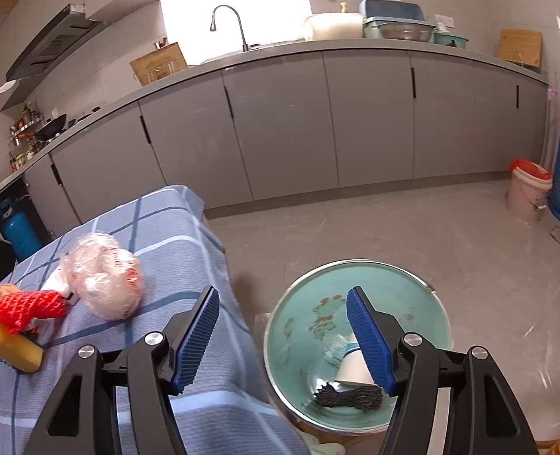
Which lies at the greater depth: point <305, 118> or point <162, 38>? Of point <305, 118> and point <162, 38>, the one farther from the camera is point <162, 38>.
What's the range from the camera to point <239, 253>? Looking through the camera, point <239, 253> is about 106.3 centimetres away.
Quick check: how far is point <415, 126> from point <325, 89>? Measured point to point, point <415, 126> and point <325, 89> are 47.0 centimetres apart.
